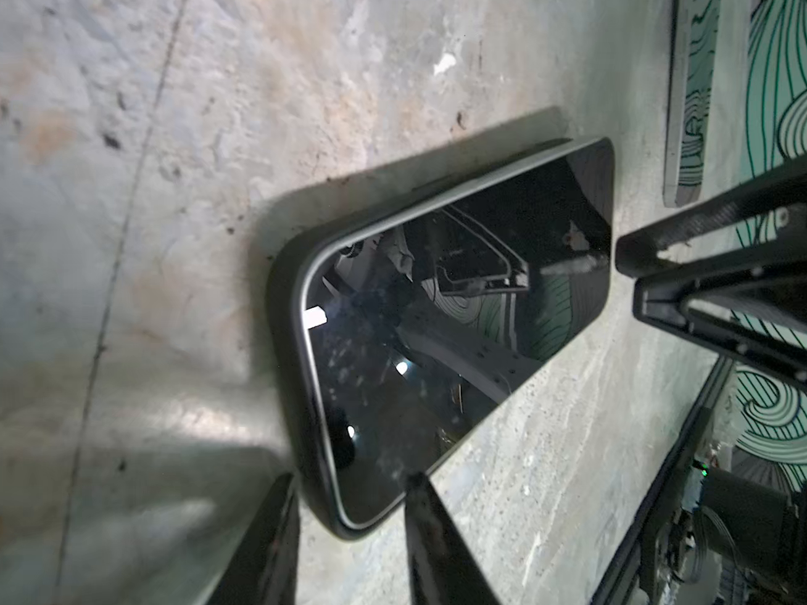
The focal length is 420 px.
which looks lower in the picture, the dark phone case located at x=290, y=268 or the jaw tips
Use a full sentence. In the picture, the jaw tips appear lower than the dark phone case located at x=290, y=268.
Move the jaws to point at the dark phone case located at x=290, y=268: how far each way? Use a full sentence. Relative to where the gripper currently aims, the dark phone case lies 0.4 in left and 1.8 in up.
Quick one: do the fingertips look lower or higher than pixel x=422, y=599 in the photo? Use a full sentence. The fingertips are higher in the photo.
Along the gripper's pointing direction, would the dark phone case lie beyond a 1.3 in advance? no
